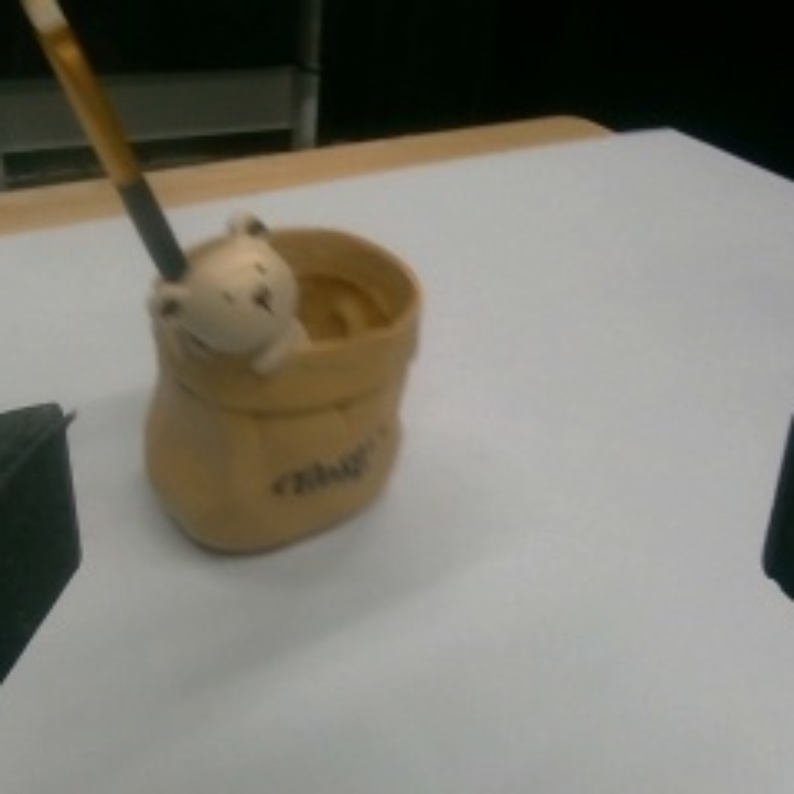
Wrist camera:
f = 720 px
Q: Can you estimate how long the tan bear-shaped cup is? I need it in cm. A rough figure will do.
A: 10
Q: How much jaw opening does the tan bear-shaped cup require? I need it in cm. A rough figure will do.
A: 7
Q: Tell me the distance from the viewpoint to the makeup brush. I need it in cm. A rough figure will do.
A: 15
